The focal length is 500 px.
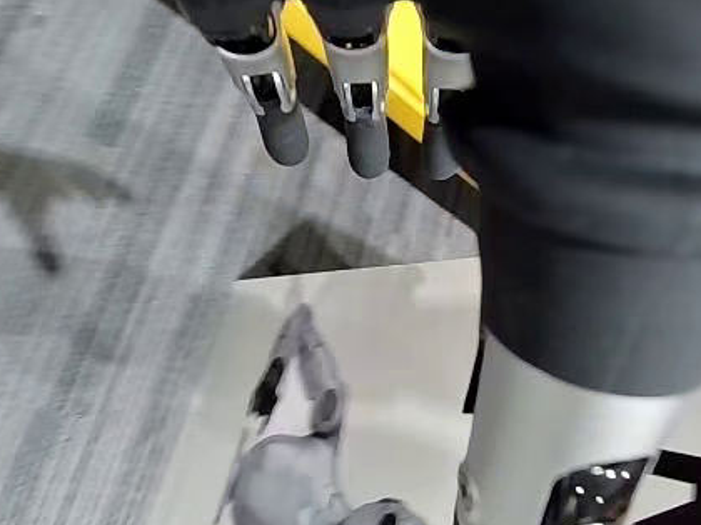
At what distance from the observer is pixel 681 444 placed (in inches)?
8.27

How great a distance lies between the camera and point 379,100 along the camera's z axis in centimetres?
15.5

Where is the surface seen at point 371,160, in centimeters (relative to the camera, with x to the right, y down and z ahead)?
(0.8, -3.7, 18.5)

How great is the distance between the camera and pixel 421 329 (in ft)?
1.282

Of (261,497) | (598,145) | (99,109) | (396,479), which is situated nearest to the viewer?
(598,145)

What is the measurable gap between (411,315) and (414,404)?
0.076 metres

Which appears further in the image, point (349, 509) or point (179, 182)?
point (179, 182)

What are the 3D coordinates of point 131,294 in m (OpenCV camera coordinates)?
(-0.244, 0.037, 0.614)

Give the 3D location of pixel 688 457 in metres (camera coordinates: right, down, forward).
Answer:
(0.155, 0.090, 0.205)

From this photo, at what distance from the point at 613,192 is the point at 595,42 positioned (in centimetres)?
1.6

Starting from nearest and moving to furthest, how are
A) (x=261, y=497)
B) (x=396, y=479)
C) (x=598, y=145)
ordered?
(x=598, y=145) < (x=396, y=479) < (x=261, y=497)

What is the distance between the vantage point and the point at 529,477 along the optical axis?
80 mm

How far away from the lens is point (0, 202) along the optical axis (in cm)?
57.9

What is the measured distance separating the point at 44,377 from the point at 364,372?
1.151ft

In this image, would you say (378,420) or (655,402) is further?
(378,420)

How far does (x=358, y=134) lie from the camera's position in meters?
0.170

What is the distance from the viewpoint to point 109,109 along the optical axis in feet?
2.112

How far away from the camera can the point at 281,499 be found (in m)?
0.451

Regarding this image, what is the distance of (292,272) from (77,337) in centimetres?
26.5

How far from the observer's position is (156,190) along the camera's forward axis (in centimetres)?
65.2

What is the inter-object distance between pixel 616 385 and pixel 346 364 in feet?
1.307

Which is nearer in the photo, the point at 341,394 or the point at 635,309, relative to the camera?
the point at 635,309

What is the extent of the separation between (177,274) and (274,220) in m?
0.153
